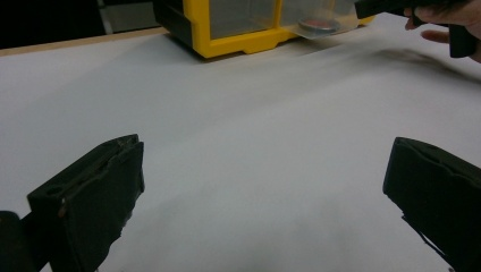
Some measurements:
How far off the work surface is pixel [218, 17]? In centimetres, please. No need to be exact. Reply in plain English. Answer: It's 5 centimetres up.
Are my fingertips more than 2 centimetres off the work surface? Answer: Yes.
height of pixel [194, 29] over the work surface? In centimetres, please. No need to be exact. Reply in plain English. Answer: It's 4 centimetres up.
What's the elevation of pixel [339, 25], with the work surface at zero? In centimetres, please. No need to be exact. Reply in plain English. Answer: It's 4 centimetres up.
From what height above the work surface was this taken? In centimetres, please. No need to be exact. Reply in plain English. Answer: The camera is at 14 centimetres.
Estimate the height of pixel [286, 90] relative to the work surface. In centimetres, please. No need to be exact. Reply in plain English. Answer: It's 0 centimetres up.
